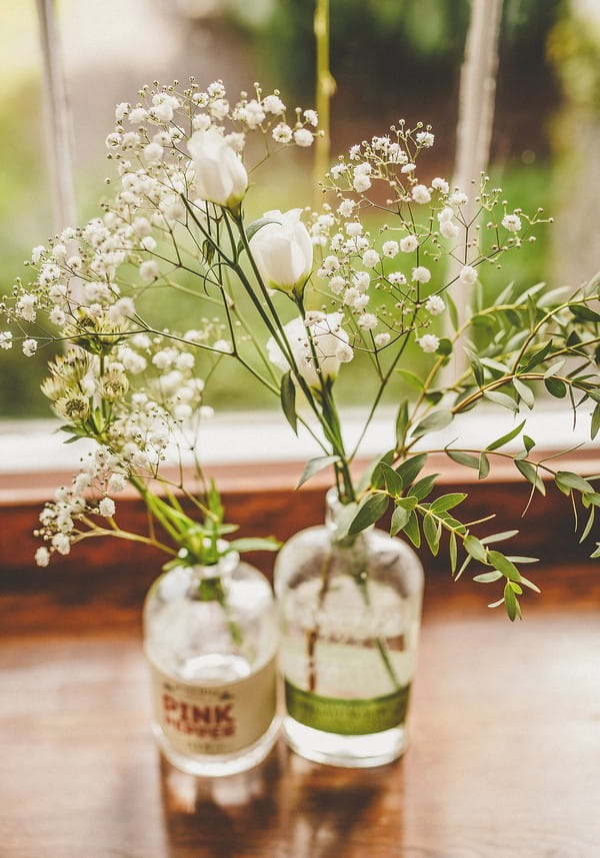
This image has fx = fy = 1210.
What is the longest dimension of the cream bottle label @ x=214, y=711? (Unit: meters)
around 0.075 m

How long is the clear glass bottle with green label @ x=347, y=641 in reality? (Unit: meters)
Roughly 0.175 m.

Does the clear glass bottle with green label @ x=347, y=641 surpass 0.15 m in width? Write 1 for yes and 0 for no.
0

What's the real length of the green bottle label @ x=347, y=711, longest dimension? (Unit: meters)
It's about 0.075 m long.

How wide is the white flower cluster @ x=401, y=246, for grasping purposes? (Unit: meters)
It measures about 0.117 m.

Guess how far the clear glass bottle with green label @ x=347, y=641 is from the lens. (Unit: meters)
I'd estimate 0.760 m.

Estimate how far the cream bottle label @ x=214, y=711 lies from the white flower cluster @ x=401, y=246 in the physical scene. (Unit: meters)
0.315 m

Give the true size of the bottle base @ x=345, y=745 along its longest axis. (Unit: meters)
0.078 m or so.

